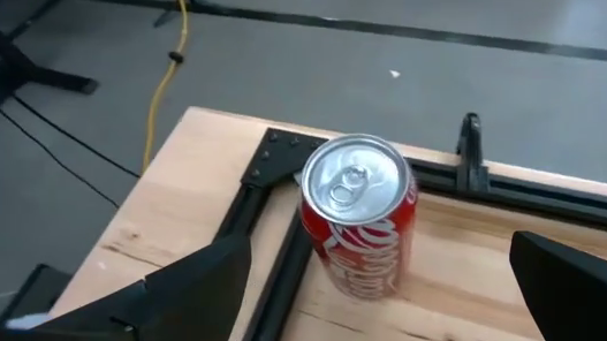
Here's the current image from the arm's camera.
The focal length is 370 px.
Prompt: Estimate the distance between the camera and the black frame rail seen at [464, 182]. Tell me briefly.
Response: Its depth is about 11.8 inches.

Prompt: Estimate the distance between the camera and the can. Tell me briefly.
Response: Its depth is about 7.4 inches.

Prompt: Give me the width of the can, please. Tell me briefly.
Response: Around 2.3 inches, I'd say.

